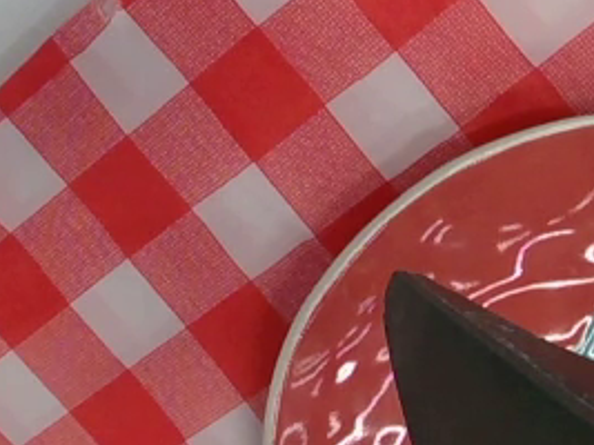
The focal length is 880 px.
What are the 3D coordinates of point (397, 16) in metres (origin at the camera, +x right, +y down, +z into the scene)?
(0.030, -0.063, 0.277)

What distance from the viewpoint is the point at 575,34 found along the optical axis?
0.919ft

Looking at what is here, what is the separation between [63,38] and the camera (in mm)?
283

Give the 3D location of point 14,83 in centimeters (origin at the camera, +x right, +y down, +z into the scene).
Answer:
(-9.6, -4.8, 28.6)

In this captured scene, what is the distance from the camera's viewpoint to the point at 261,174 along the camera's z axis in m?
0.29

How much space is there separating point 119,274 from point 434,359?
0.19 meters

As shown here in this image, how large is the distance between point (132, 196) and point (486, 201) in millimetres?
113

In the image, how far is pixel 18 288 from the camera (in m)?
0.30

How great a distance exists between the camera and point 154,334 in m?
0.31

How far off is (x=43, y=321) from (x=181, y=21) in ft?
0.39

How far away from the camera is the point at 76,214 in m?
0.30

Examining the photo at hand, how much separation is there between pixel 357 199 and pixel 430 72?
0.150ft

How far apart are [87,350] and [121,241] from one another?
0.142 ft

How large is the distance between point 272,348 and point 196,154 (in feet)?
0.23

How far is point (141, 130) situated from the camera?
0.943 ft

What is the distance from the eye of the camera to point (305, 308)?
27.9 cm

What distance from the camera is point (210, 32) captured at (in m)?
0.28

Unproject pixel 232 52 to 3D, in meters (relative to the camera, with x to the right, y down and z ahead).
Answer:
(-0.021, -0.054, 0.278)
